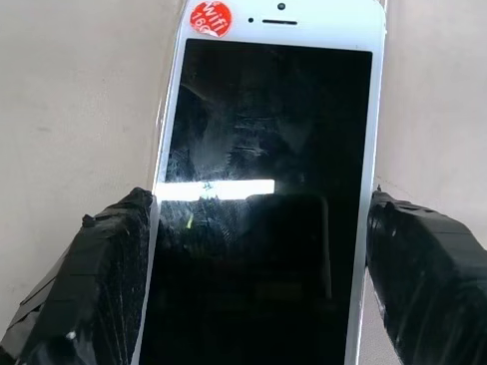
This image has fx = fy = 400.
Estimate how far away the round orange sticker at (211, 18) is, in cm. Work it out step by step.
Physical size ≈ 1.1 cm
Opposite edges: (190, 18), (231, 18)
Apparent size = 231 - 190 = 41 px
Depth = focal length * physical size / apparent size = 400 * 1.1 / 41 = 10.7 cm
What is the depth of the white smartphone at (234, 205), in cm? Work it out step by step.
Physical size ≈ 5.1 cm
Opposite edges: (158, 199), (365, 217)
Apparent size = sqrt((365 - 158)^2 + (217 - 199)^2) = 208 px
Depth = focal length * physical size / apparent size = 400 * 5.1 / 208 = 9.8 cm
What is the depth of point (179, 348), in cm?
9.4
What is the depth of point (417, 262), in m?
0.071
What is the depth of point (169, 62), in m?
0.113
